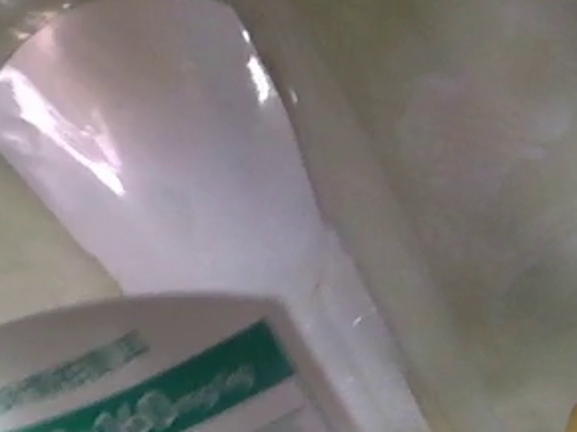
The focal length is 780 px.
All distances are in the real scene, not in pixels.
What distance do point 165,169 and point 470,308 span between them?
0.07m

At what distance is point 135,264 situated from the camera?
0.14 metres

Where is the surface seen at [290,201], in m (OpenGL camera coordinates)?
(0.000, 0.003, -0.134)

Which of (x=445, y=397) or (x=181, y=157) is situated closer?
(x=181, y=157)

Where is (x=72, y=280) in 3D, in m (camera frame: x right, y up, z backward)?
(-0.040, -0.012, -0.140)

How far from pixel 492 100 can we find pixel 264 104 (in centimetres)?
3.7

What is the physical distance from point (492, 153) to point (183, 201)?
5.2 cm

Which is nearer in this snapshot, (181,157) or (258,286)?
(181,157)

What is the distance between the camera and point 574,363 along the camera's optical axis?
0.591ft

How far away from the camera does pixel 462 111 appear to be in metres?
0.13

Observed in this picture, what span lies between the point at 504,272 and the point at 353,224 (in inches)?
1.33

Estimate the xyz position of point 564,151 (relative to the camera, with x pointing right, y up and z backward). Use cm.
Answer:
(4.6, 1.1, -13.8)

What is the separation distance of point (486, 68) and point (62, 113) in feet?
0.22

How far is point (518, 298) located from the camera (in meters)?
0.16

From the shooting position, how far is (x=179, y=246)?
0.13 meters

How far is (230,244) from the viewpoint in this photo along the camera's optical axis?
5.33 inches

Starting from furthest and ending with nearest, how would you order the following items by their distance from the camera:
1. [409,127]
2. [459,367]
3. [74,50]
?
[459,367]
[409,127]
[74,50]

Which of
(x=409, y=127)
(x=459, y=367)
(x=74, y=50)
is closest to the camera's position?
(x=74, y=50)

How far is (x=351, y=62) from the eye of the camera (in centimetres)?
11.9

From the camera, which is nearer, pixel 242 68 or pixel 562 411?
pixel 242 68

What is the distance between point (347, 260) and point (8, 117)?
0.07 metres

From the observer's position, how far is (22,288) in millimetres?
140

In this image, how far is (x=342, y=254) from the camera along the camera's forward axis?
14.7 cm
